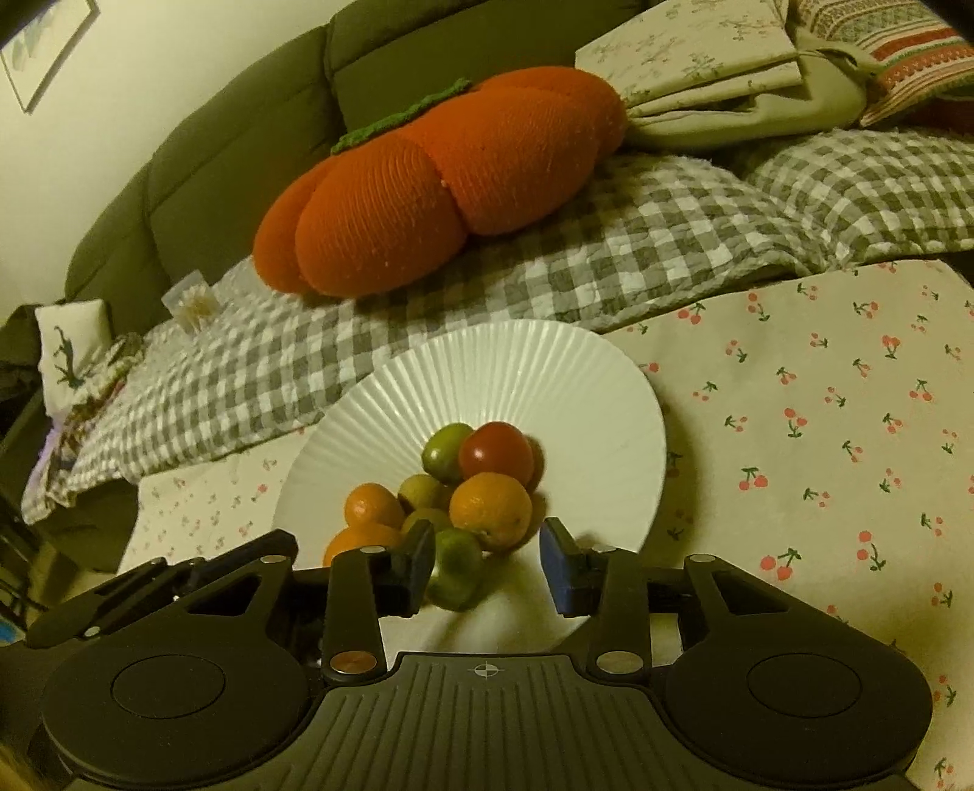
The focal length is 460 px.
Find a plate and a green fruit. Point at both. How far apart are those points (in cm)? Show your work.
Plate: at (553, 380), depth ≈ 23.8 cm
Green fruit: at (441, 454), depth ≈ 23.6 cm
Gap in the image plane ≈ 7.0 cm
Depth gap = 23.8 - 23.6 = 0.2 cm
Straight-line distance = √(gap in the image plane² + depth gap²) = √(7.0² + 0.2²) = 7.0 cm
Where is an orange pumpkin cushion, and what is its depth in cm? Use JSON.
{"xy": [495, 157], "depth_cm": 25.3}
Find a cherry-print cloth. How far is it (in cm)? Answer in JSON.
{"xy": [816, 402], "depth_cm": 18.8}
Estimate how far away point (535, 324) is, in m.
0.254
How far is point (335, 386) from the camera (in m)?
0.331
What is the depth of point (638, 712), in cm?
4.6
